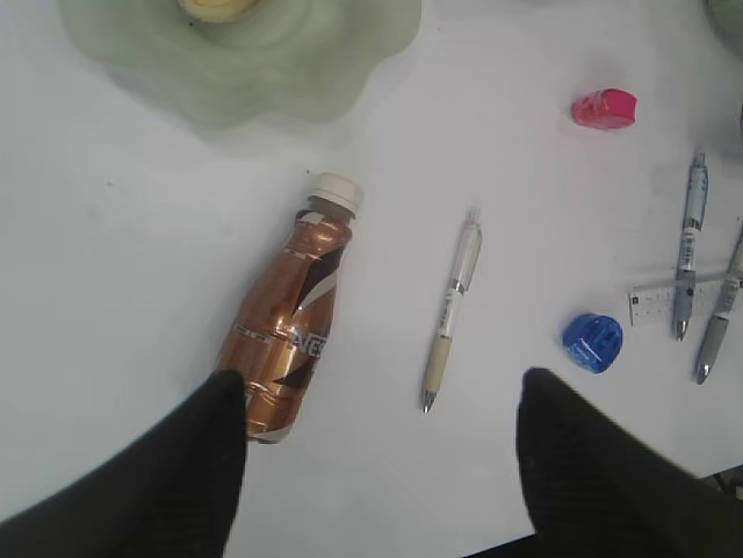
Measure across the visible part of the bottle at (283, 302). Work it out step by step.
True span ≈ 5.1 cm
Opposite edges: (251, 290), (330, 321)
Apparent span = √((330 − 251)² + (321 − 290)²) = 85 px
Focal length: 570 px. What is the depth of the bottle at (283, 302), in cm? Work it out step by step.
Depth = focal length × true span / apparent span = 570 × 5.1 / 85 = 34.2 cm
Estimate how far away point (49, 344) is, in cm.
35.1
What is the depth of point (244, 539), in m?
0.377
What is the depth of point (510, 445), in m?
0.422
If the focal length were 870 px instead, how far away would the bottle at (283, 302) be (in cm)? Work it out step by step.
Depth = focal length × true span / apparent span = 870 × 5.1 / 85 = 52.2 cm
